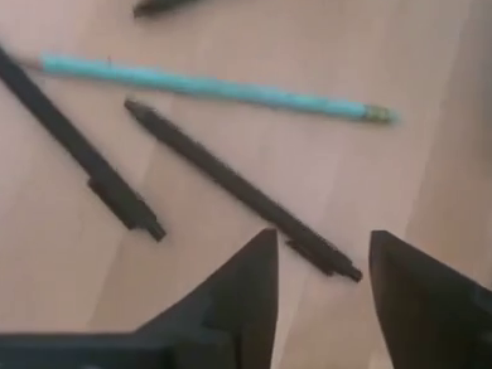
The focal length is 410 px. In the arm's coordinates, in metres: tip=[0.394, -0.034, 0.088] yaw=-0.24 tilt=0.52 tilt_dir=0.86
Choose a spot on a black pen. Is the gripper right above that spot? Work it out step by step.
Black pen: pixel (240, 192)
Going straight down, the gripper lands at: (249, 237)
Offset right in the image ≈ -0.005 m
Offset up in the image ≈ 0.022 m
Image right, in the arm's axes = (cos(yaw), sin(yaw)) = (cos(-0.24), sin(-0.24)) = (0.971, -0.238)
Image up, in the arm's axes = (-sin(yaw), cos(yaw)) = (0.238, 0.971)
Move = offset right × image right + offset up × image up = -0.005 × (0.971, -0.238) + 0.022 × (0.238, 0.971) = (0.000, 0.023) m
Target = tip + move = (0.394, -0.034) + (0.000, 0.023) = (0.394, -0.011) m
Length of the move = √(0.000² + 0.023²) = 0.023 m
Lined up (within 0.02 m)? 0.023 ≥ 0.02, so no
